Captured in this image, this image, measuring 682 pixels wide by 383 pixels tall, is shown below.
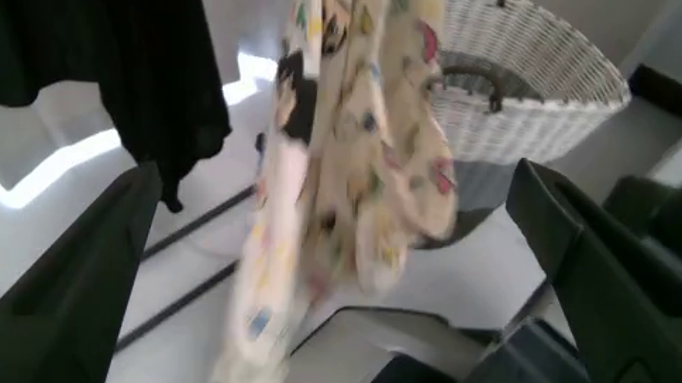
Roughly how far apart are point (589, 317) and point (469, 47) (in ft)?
2.87

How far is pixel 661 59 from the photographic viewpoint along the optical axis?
1440mm

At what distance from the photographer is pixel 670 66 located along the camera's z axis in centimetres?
143.8

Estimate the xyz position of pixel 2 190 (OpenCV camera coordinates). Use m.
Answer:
(-0.714, -0.001, 0.887)

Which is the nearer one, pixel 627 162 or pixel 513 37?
pixel 513 37

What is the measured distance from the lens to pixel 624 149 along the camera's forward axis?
1.33 m

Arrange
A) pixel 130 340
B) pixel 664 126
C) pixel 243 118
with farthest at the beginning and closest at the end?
pixel 664 126 → pixel 243 118 → pixel 130 340

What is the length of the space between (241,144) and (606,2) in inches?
41.45

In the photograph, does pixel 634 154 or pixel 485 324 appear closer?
pixel 485 324

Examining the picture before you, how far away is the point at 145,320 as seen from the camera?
0.83 meters

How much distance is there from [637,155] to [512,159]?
2.452ft

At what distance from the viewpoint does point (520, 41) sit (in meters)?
0.90

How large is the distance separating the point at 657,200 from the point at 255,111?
915 millimetres

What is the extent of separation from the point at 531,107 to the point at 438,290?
0.44 metres

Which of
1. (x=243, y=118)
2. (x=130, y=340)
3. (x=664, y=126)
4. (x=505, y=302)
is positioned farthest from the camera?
(x=664, y=126)

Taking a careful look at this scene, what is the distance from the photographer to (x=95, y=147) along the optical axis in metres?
1.00

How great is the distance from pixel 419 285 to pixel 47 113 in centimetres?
85.8

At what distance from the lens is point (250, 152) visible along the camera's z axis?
112.5 cm

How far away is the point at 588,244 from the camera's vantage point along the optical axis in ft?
0.56

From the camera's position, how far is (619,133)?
1.39 meters

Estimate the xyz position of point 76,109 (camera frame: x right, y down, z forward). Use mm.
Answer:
(-570, -178, 925)

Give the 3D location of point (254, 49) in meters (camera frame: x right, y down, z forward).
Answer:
(-0.229, -0.371, 1.172)

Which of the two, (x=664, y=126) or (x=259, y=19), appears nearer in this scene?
(x=259, y=19)
